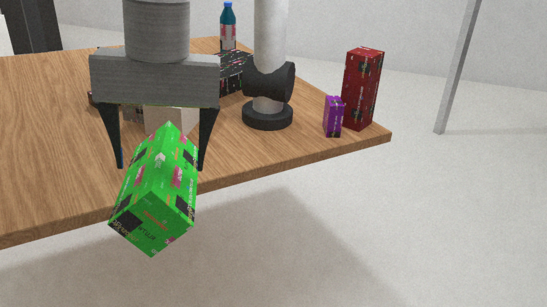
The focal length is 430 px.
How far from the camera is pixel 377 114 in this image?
275.3 cm

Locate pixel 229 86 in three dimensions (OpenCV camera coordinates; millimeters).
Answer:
(-126, -194, 1229)

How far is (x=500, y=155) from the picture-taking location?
236.8 cm

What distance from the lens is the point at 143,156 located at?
607mm

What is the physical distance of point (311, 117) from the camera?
44.68 inches

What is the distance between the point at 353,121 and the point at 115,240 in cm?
105.6

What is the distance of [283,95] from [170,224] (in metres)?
0.566

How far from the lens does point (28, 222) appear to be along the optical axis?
718 mm

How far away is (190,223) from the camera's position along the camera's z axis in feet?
1.690

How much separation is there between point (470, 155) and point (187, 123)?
1.860m

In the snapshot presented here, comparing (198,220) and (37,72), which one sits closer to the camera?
(37,72)

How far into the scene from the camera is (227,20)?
1.510 metres

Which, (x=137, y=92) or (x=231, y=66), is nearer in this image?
(x=137, y=92)

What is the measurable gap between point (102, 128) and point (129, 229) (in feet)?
1.925

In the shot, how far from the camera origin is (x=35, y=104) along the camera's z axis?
1.116m

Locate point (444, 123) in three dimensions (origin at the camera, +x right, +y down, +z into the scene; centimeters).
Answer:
(101.0, -17.5, 251.8)

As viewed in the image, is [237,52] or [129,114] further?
[237,52]
